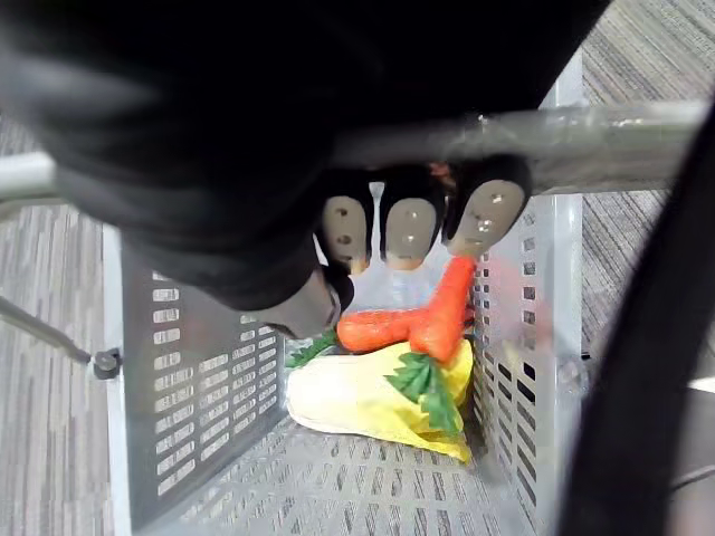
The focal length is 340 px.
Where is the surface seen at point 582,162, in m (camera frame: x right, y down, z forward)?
(0.050, -0.025, 0.073)

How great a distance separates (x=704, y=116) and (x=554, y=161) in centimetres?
2.7

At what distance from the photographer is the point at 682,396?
13.2cm

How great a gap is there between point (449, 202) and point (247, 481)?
256 millimetres

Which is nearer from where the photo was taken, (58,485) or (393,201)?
(393,201)

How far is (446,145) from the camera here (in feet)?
0.23

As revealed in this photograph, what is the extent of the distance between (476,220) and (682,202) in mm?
55

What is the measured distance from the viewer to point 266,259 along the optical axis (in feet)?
0.21

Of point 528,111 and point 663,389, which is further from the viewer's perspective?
point 663,389

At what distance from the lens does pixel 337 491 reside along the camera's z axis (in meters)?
0.24

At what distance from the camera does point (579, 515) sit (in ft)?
0.48

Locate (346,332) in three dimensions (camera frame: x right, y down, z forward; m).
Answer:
(-0.003, 0.058, 0.378)

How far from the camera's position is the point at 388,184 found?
0.259ft

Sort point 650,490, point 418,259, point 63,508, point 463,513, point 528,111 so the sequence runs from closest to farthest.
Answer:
1. point 528,111
2. point 418,259
3. point 650,490
4. point 463,513
5. point 63,508

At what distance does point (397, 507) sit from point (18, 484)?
2.979 ft

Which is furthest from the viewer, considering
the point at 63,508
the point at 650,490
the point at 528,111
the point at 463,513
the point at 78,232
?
the point at 78,232

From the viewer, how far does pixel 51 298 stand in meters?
0.83

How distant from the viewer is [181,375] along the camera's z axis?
22.7cm

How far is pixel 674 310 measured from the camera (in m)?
0.11

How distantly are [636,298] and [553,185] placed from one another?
0.08m

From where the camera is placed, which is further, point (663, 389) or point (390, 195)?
point (663, 389)

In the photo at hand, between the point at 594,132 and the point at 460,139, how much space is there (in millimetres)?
27

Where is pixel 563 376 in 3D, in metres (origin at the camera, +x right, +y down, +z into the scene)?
(0.087, 0.039, 0.139)
